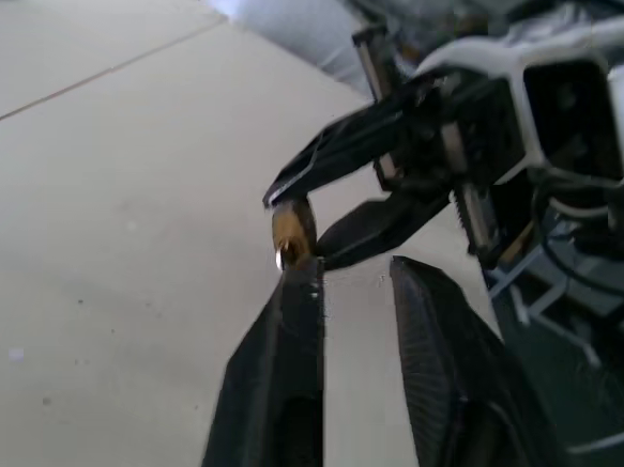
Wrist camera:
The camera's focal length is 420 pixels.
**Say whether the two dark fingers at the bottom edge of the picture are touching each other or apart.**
They are apart, with a gap between them.

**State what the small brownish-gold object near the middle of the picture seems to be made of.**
It looks like it's made of brass or a similar yellowish metal.

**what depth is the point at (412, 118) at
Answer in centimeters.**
14.7 cm

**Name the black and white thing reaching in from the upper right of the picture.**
a robot arm's gripper

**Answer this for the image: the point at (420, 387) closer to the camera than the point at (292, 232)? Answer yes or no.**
yes

